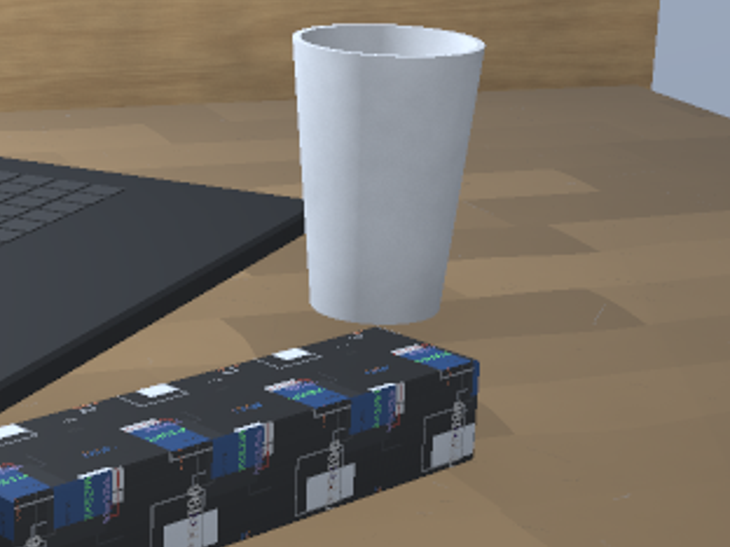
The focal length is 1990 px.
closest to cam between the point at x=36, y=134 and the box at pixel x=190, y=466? The box at pixel x=190, y=466.
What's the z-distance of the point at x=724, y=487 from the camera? ~25.9 inches.
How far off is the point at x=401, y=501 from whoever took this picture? ~24.9 inches.
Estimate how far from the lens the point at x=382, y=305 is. ~31.9 inches.
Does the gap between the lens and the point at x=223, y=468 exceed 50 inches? No.
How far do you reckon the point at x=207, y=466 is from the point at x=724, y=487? ~7.2 inches.
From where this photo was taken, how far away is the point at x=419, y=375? ~25.3 inches.
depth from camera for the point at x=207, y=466 ~22.7 inches.
